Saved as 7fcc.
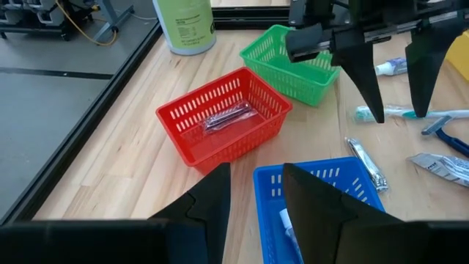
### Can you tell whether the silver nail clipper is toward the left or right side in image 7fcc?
right

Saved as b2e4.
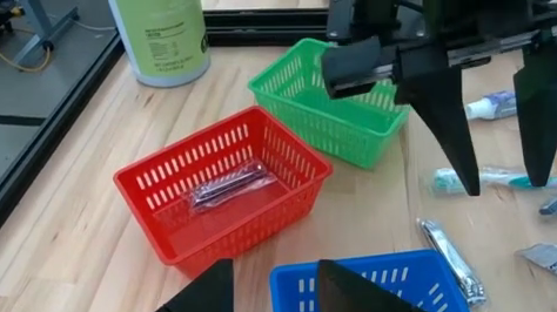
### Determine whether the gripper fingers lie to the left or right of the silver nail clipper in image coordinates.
left

